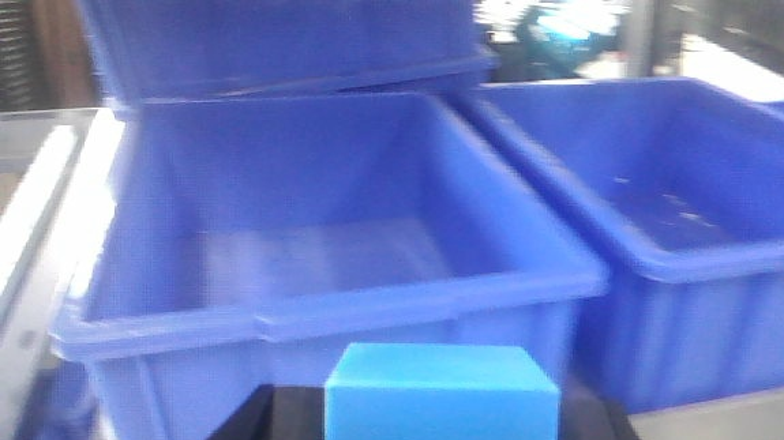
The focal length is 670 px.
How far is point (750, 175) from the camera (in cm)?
84.1
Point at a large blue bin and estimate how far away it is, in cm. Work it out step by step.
Location: (158, 48)
Edge pixels: (93, 52), (486, 52)
Size in the image = 486 - 93 = 393 px
Actual size ~ 46.6 cm
Distance = focal length * actual size / size in the image = 670 * 46.6 / 393 = 79.4 cm
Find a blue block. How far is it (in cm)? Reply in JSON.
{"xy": [441, 436], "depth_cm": 10.2}
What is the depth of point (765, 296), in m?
0.53
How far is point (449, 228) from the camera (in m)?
0.79
